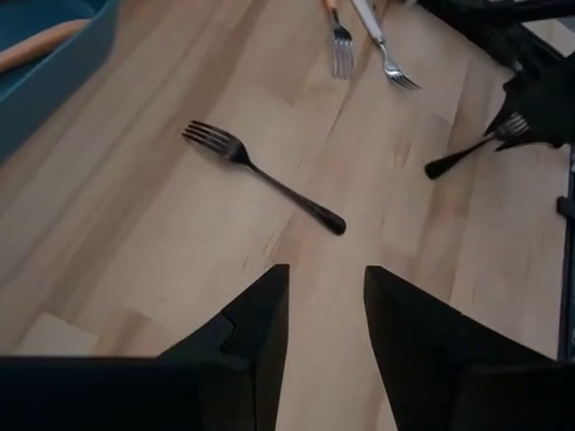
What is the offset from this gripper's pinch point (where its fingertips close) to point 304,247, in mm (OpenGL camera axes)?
(3, -9, -243)

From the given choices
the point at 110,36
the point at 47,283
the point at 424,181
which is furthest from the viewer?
the point at 424,181

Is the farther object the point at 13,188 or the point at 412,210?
the point at 412,210

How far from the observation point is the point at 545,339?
413 millimetres

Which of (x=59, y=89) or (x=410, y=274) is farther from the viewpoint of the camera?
(x=410, y=274)

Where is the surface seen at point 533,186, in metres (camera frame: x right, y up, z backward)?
(0.317, 0.038, -0.489)

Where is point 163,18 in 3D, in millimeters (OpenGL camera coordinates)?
(-120, 192, -380)

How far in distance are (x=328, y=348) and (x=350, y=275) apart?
69mm

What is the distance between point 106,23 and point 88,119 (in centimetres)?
7.6

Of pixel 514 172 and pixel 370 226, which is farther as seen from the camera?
pixel 514 172

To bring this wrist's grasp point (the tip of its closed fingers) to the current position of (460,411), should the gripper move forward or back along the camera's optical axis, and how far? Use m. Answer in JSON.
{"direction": "back", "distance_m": 0.052}

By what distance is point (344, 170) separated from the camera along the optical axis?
0.39 m

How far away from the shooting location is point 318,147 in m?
0.39

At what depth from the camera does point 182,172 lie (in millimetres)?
335

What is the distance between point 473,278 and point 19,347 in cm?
40.5

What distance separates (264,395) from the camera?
7.1 cm

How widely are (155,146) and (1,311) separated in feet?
0.54

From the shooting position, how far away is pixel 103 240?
29.7cm

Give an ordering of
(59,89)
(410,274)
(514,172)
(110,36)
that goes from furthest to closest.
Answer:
(514,172) → (410,274) → (110,36) → (59,89)

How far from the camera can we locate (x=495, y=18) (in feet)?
1.66

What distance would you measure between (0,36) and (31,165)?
0.376 feet

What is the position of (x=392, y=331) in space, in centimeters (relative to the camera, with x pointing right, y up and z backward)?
(2.3, -2.5, -8.3)

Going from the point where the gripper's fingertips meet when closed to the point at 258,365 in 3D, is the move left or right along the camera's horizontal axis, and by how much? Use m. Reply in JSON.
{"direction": "left", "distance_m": 0.018}

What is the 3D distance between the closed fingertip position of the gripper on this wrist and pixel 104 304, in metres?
0.23

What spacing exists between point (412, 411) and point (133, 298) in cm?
25.9

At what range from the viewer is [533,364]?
5.3 cm

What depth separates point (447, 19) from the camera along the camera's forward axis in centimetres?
52.8
